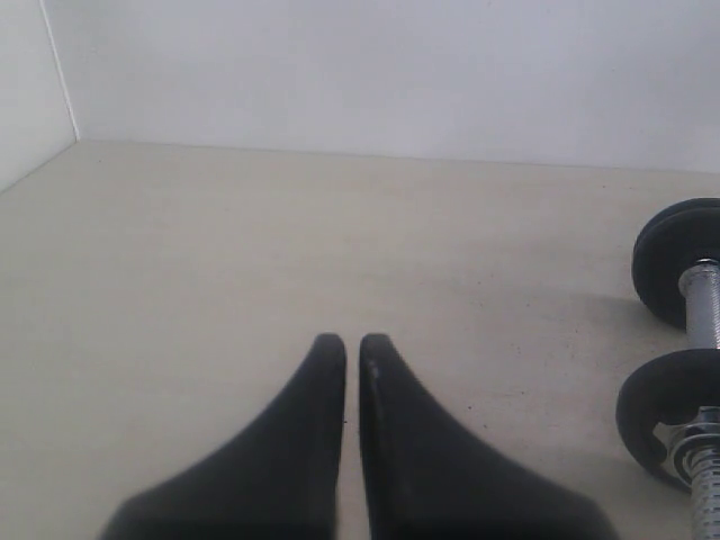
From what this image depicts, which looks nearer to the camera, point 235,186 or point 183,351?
point 183,351

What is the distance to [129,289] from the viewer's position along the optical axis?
43.2 centimetres

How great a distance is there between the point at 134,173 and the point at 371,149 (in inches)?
10.67

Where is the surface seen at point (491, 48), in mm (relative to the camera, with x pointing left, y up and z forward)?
(-140, 206, 585)

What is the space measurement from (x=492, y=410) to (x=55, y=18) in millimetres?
617

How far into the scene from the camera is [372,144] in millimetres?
664

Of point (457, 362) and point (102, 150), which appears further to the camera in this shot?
point (102, 150)

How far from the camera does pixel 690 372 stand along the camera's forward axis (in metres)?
0.26

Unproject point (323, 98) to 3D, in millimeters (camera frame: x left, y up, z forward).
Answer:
(40, 168, 637)

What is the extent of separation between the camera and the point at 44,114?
2.097 feet

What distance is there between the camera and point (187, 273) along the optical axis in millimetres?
450

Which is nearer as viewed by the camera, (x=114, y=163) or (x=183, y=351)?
(x=183, y=351)

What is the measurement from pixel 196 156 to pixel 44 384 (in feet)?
1.19

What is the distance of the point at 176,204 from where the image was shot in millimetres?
553

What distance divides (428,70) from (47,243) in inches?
16.28

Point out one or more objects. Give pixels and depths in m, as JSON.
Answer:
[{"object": "plate", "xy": [681, 262], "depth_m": 0.378}]

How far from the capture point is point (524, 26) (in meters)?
0.57

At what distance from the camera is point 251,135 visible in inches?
26.36
